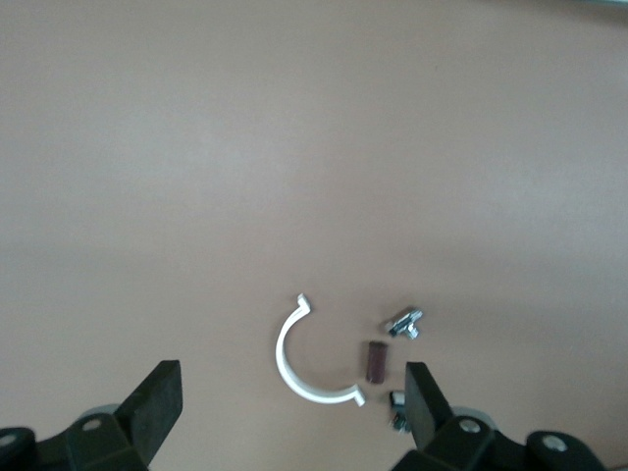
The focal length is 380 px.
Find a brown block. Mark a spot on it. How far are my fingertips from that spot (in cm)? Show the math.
Where the fingertips would meet: at (293, 383), depth ≈ 16.4 cm
Brown block: at (375, 361), depth ≈ 59.0 cm
Ahead = object depth − fingertip depth = 59.0 − 16.4 = 42.6 cm
Right of the fingertips ≈ 10.1 cm
Down from the fingertips ≈ 12.7 cm
Distance = √(ahead² + right² + down²) = √(42.6² + 10.1² + 12.7²) = 45.6 cm
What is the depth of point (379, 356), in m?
0.589
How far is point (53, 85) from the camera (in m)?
0.591
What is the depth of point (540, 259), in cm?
58.6
